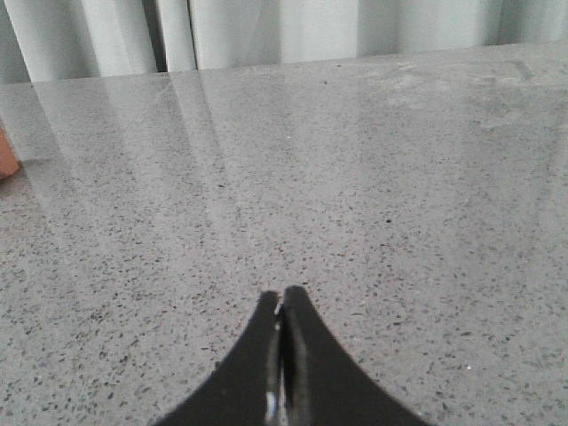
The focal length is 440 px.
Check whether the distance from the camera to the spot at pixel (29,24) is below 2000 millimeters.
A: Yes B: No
A: Yes
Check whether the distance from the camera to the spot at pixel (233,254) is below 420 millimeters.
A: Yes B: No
A: Yes
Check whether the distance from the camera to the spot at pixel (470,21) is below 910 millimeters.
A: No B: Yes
B: Yes
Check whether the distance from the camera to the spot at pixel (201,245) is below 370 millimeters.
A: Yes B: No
A: Yes
